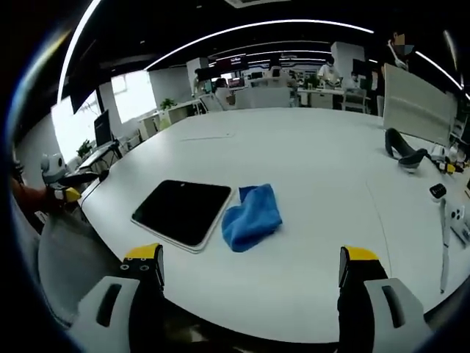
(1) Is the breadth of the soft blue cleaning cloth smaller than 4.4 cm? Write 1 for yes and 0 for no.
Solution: 0
